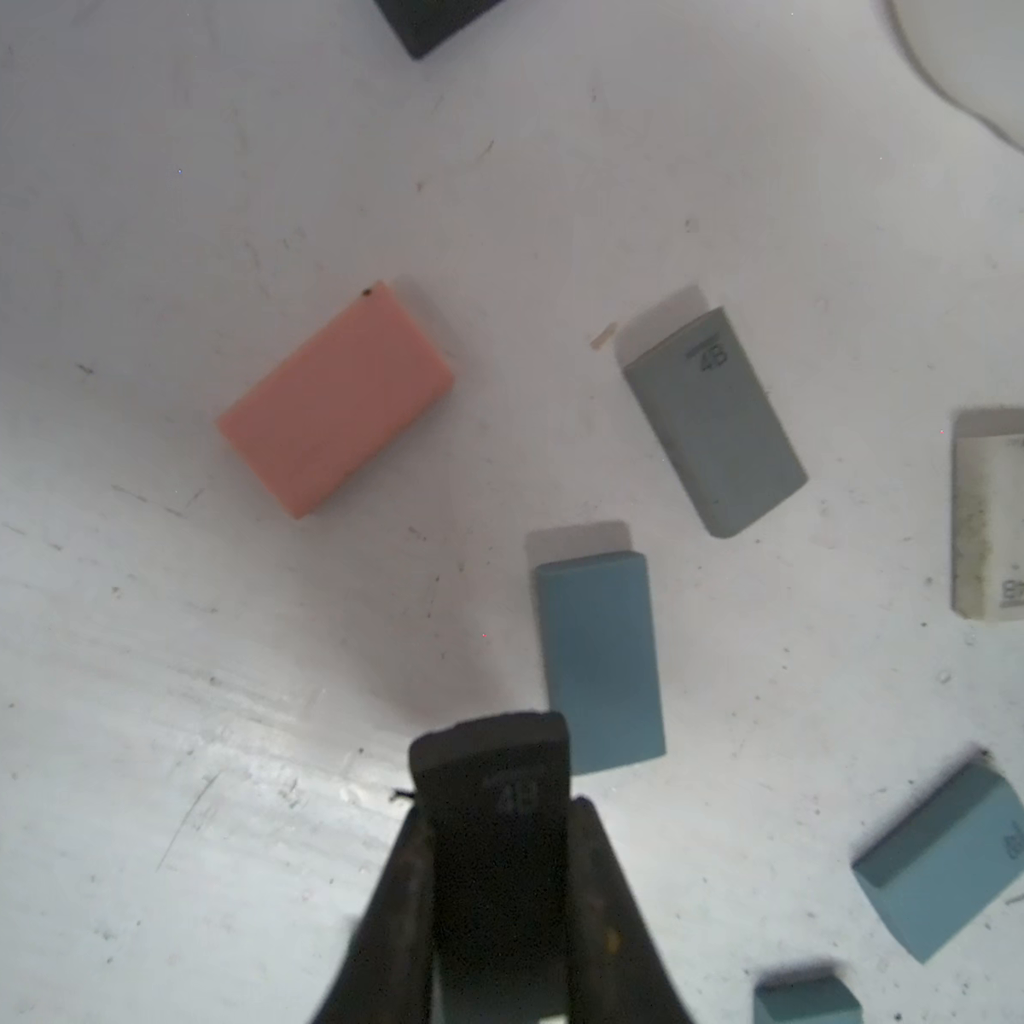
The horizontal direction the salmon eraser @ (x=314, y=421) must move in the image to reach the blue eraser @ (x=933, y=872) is right.
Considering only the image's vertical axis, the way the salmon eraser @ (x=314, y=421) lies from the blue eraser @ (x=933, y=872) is up.
